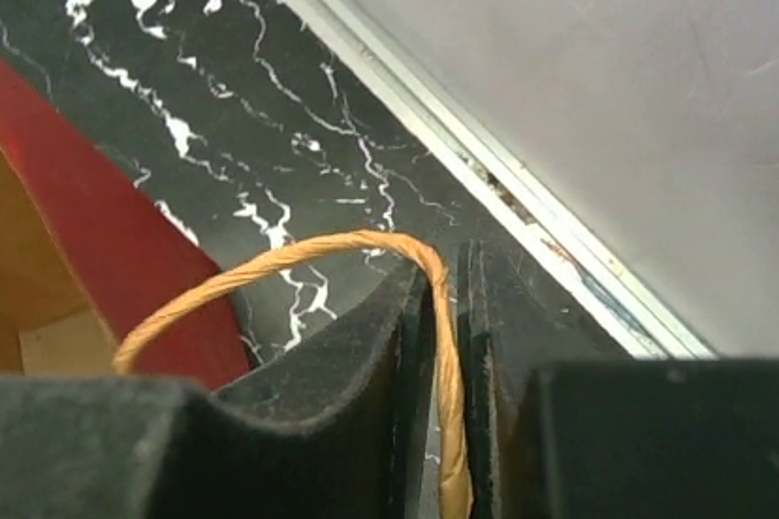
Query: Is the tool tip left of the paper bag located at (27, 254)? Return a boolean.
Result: false
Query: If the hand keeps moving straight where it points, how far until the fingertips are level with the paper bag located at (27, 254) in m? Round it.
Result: About 0.11 meters along the axis.
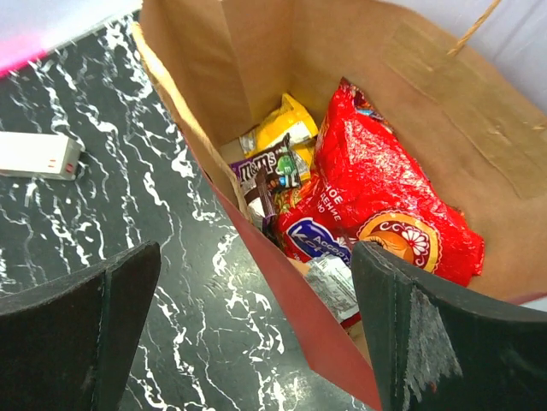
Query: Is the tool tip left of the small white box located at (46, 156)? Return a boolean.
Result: false
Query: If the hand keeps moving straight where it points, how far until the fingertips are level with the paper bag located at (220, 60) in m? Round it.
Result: About 0.19 meters along the axis.
